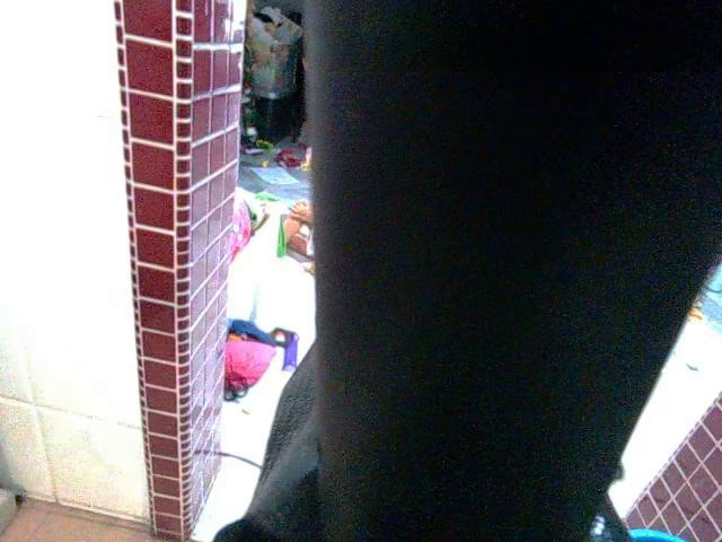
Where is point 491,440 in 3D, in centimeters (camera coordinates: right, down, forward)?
(1.8, 2.6, 6.5)

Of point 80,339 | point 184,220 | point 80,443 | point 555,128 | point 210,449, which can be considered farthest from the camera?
point 210,449

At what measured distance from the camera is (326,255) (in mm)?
62

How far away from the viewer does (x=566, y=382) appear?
0.197ft

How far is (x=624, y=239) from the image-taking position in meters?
0.054

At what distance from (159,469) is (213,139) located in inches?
20.51

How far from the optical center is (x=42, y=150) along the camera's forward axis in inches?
19.97

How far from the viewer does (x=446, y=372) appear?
6.1cm

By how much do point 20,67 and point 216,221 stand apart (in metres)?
0.253

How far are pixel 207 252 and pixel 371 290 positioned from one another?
22.69 inches

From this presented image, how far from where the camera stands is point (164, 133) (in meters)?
0.471

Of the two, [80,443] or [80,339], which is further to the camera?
[80,443]

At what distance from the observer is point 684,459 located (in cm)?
83.1

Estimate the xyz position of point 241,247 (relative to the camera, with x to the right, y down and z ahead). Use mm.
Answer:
(-240, -24, 908)

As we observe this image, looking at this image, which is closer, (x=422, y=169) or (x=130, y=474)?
(x=422, y=169)

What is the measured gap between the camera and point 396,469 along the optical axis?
69mm

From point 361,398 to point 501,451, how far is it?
2.2 cm

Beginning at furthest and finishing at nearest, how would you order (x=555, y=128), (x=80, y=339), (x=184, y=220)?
1. (x=80, y=339)
2. (x=184, y=220)
3. (x=555, y=128)

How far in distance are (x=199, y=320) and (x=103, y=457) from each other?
0.338 metres

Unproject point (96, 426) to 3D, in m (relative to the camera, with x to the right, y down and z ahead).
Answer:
(-0.416, 0.259, 0.707)

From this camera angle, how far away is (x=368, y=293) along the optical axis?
0.198ft

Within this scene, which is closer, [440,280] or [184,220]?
[440,280]

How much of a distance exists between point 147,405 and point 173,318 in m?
0.173
